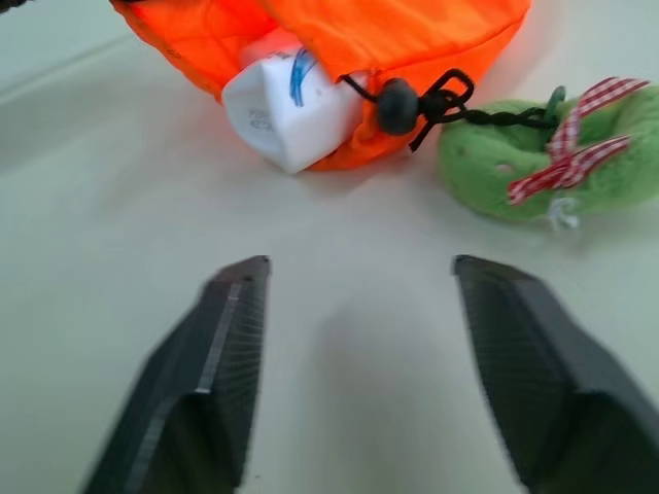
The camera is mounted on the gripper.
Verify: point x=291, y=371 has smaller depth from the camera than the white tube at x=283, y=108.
yes
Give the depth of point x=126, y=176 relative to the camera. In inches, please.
7.2 in
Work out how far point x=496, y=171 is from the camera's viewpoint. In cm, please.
13.4 cm
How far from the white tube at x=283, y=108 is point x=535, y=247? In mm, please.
96 mm
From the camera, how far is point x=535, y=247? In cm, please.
12.8 cm
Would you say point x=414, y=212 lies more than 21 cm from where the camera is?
no
